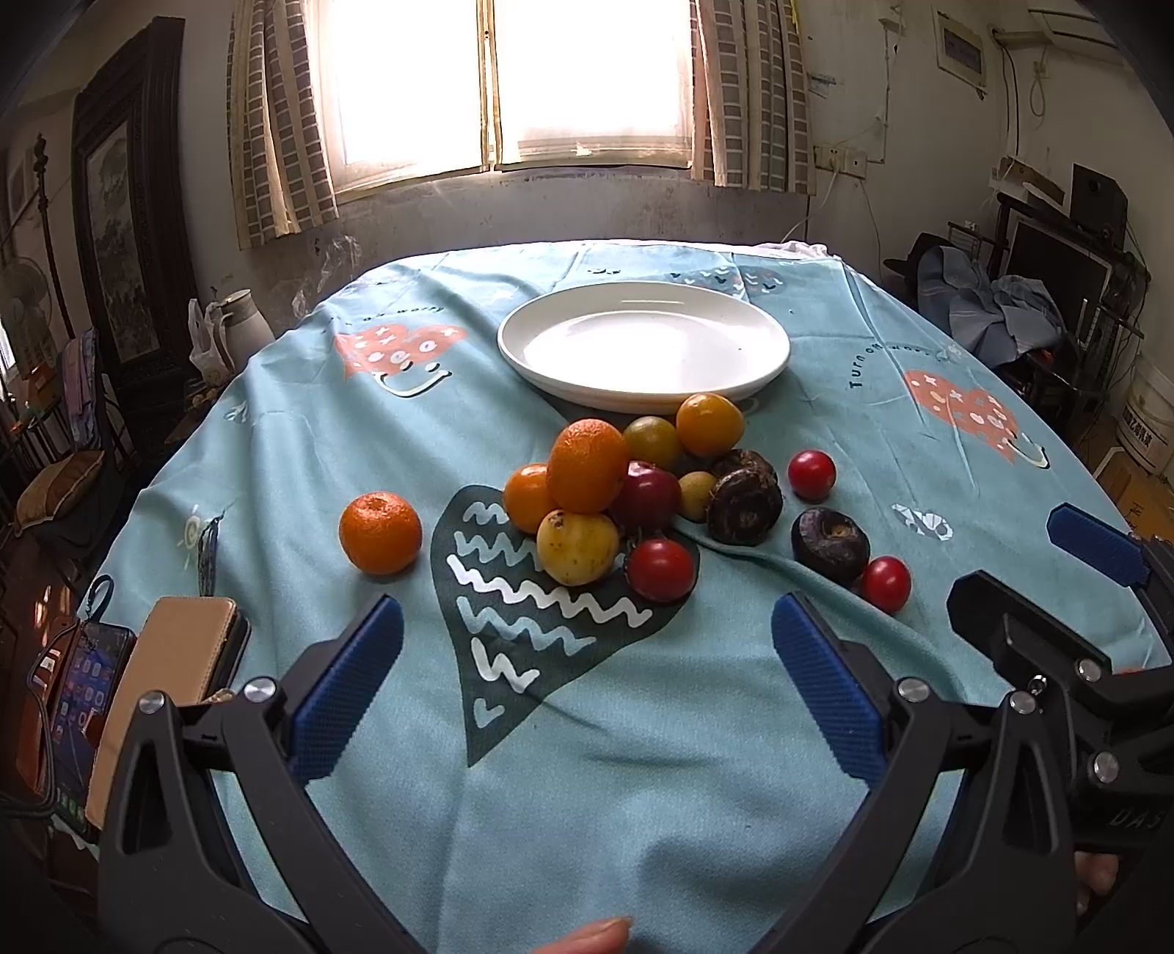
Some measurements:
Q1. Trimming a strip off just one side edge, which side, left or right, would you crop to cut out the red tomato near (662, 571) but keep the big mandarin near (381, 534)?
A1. right

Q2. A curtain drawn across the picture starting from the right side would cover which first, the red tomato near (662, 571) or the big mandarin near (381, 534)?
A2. the red tomato

